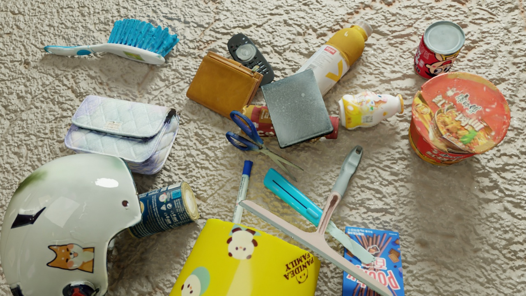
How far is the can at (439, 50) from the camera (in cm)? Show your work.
Endpoints: (451, 21), (422, 77)
Real size ~ 11.1 cm
Size in the image = sqrt((451 - 422)**2 + (77 - 21)**2) = 63 px
Focal length ~ 380 px
Distance from the camera = focal length * real size / size in the image = 380 * 11.1 / 63 = 67.0 cm
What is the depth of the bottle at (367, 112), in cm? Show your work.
Endpoints: (339, 114), (403, 104)
Real size ~ 11.5 cm
Size in the image = sqrt((403 - 339)**2 + (114 - 104)**2) = 65 px
Distance from the camera = focal length * real size / size in the image = 380 * 11.5 / 65 = 67.2 cm
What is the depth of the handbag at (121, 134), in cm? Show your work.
Endpoints: (74, 113), (172, 146)
Real size ~ 19.9 cm
Size in the image = sqrt((172 - 74)**2 + (146 - 113)**2) = 103 px
Distance from the camera = focal length * real size / size in the image = 380 * 19.9 / 103 = 73.4 cm
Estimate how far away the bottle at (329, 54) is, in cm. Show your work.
Endpoints: (315, 78), (369, 24)
Real size ~ 14.3 cm
Size in the image = sqrt((369 - 315)**2 + (78 - 24)**2) = 76 px
Distance from the camera = focal length * real size / size in the image = 380 * 14.3 / 76 = 71.5 cm
